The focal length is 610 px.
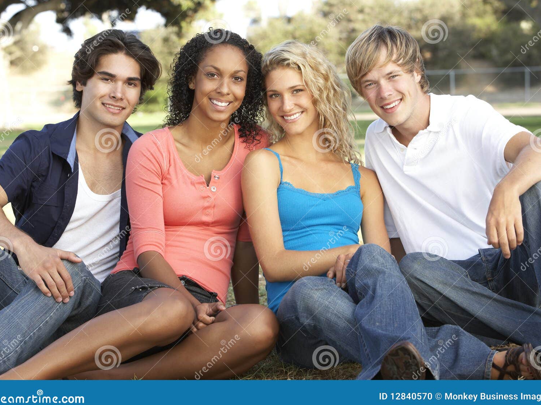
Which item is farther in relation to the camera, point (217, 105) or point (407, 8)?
point (407, 8)

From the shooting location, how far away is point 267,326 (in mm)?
2527

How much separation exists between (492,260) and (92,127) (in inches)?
82.8

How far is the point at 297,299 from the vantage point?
2.52m

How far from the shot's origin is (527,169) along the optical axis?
2528 mm

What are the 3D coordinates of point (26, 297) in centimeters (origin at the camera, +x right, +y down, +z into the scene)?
(-99, 39, 247)

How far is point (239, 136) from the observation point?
323 cm

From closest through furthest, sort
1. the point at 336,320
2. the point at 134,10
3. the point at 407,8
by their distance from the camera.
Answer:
1. the point at 336,320
2. the point at 134,10
3. the point at 407,8

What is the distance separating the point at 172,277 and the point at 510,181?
151 cm

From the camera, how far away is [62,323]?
261 centimetres

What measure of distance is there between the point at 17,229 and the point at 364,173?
5.62 feet

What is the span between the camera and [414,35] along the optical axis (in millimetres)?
28638

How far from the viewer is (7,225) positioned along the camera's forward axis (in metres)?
2.70

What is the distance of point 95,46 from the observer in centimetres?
320

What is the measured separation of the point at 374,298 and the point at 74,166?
1.65 meters

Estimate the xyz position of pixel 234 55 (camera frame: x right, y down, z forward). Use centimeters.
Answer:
(-18, -74, 306)

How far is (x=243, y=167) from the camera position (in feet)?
9.84

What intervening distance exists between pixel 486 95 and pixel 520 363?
2337 centimetres

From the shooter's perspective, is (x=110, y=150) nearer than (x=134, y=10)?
Yes

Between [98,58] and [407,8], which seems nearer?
[98,58]

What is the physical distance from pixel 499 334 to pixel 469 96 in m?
1.22

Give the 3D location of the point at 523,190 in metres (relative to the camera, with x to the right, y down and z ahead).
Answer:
(1.04, -0.05, 2.50)

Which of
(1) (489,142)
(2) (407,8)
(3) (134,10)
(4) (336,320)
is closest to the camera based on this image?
(4) (336,320)
